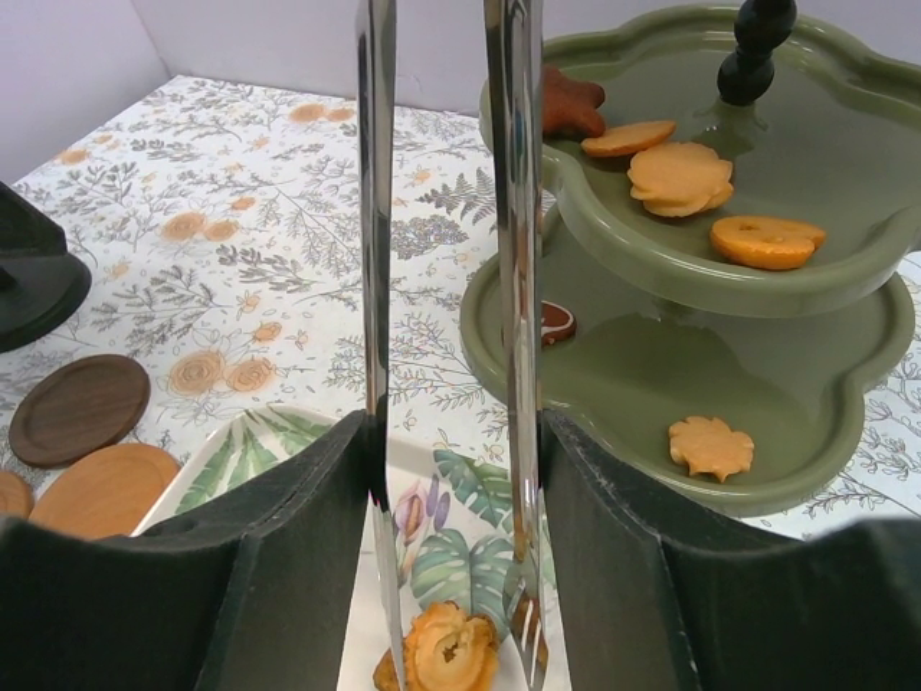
Sideways distance, fingertips to the orange biscuit at (x=451, y=651)? Tell me briefly. Answer: Best guess: 0.1 inches left.
